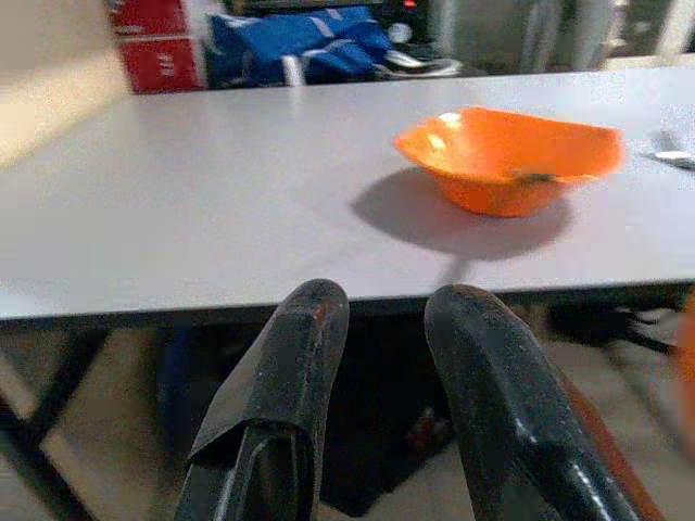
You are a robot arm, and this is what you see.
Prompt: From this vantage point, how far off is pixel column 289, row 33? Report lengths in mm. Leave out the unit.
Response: 851

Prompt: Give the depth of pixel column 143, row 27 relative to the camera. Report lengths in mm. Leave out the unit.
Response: 843

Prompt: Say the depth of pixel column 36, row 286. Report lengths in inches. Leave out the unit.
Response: 12.9

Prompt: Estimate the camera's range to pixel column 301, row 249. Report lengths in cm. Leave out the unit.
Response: 35.8

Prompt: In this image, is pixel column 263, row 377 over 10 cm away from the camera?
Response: No.

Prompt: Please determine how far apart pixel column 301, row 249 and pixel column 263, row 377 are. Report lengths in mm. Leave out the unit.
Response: 297

